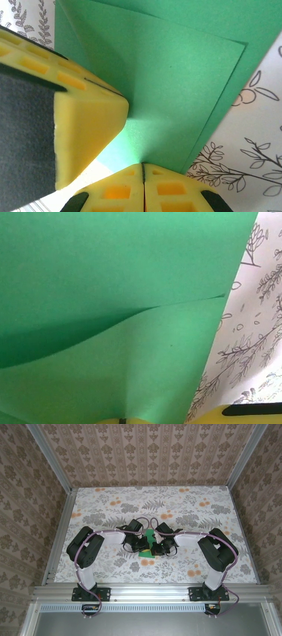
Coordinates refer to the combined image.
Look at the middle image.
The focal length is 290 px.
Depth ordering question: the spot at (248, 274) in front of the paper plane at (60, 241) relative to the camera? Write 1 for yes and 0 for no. 0
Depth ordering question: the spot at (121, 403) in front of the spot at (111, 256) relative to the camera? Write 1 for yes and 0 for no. 0
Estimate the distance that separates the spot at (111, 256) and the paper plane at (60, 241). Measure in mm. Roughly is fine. 13 millimeters
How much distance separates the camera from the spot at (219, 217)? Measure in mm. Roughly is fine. 82 millimeters
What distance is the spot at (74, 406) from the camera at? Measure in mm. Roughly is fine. 77 millimeters
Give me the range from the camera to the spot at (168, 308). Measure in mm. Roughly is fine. 84 millimeters
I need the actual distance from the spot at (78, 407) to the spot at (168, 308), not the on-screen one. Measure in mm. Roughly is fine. 37 millimeters
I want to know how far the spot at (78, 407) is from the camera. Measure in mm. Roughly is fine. 78 millimeters
